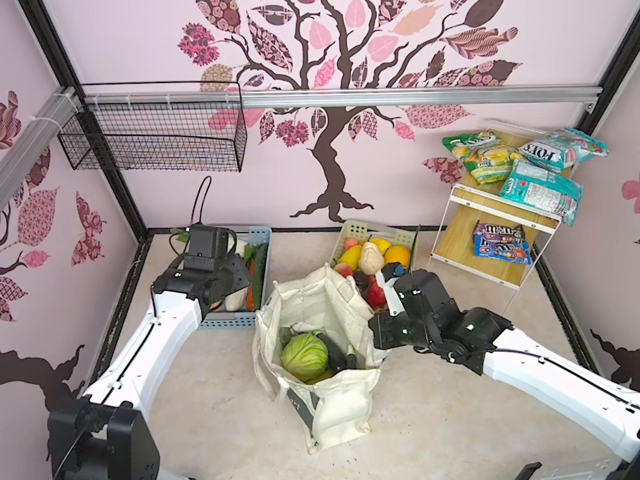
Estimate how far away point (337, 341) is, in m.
0.952
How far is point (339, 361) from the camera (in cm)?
88.5
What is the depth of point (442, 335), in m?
0.595
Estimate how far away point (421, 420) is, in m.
0.879
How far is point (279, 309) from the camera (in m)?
0.829
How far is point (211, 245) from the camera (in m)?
0.640
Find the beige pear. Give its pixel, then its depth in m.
(371, 259), 1.049 m
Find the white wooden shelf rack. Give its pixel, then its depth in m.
(482, 230), 0.983 m
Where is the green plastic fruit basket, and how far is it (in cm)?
(393, 234), 112.8 cm
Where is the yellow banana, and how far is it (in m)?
(351, 257), 1.096 m
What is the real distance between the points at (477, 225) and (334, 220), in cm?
42.7
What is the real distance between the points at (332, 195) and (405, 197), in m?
0.218
